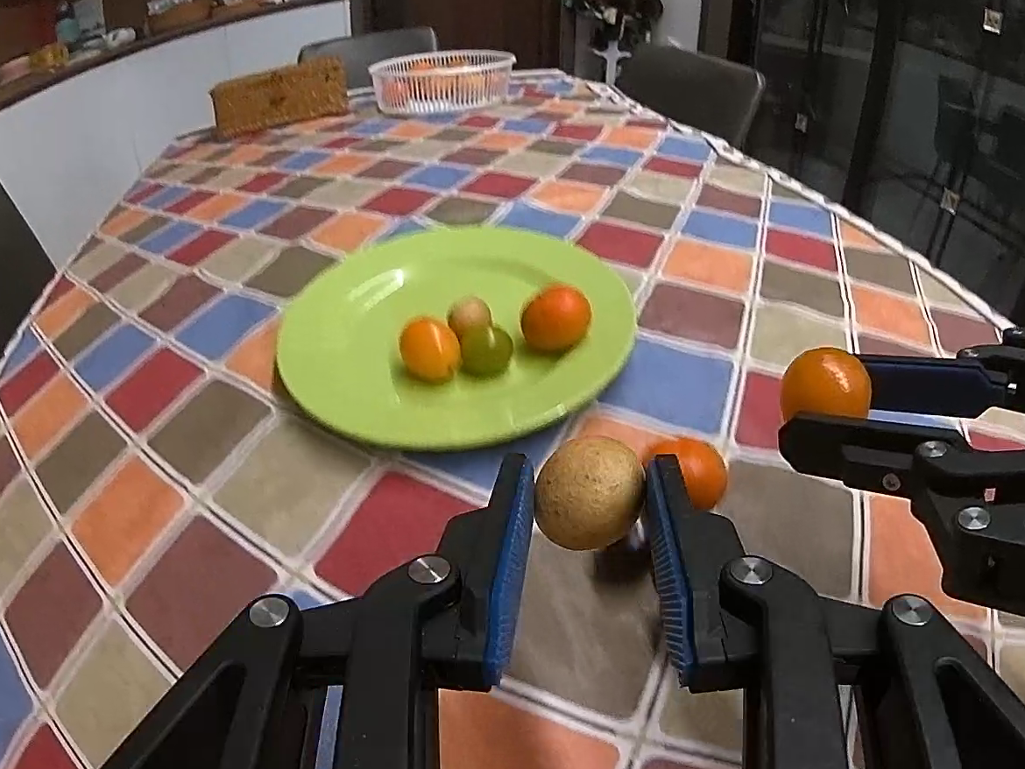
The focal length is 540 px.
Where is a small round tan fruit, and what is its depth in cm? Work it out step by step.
Position in the image: (592, 479)
Endpoints: (589, 437), (589, 549)
Size in the image = 549 - 437 = 112 px
Actual size ≈ 2.6 cm
Distance = focal length · actual size / size in the image = 540 · 2.6 / 112 = 12.5 cm
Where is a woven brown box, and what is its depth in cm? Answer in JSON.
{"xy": [305, 91], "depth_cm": 78.5}
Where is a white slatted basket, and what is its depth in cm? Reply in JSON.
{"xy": [441, 80], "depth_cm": 78.3}
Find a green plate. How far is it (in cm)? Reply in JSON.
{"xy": [339, 356], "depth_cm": 29.4}
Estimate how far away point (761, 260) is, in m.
0.435
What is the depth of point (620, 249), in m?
0.435
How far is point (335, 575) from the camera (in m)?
0.193
